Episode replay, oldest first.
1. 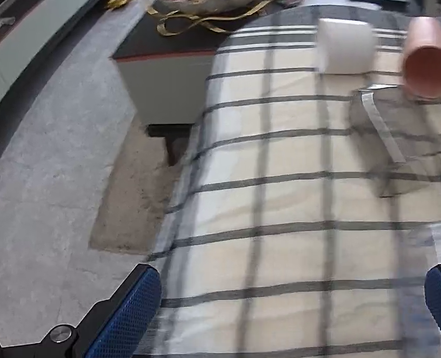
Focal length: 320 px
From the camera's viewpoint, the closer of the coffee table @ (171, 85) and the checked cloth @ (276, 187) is the checked cloth.
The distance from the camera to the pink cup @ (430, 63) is 28.4 centimeters.
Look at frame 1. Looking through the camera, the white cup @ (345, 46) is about 30.9 centimeters away.
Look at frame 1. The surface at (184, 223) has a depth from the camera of 28.4 centimeters.
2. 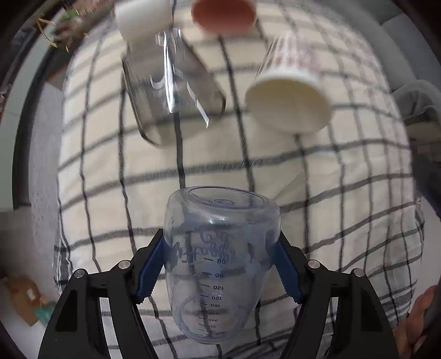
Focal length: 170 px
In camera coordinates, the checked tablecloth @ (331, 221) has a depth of 16.0 centimeters.
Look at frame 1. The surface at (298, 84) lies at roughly 35.4 centimeters from the camera.
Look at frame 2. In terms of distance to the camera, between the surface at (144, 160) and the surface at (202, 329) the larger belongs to the surface at (144, 160).
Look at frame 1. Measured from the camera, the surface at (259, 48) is 40.7 centimeters away.
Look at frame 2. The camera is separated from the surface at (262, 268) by 8.8 centimeters.
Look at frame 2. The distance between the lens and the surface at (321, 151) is 15.8 centimeters.
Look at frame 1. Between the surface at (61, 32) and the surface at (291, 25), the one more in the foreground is the surface at (291, 25).
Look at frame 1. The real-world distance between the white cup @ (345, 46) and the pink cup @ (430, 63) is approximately 10.1 centimeters.
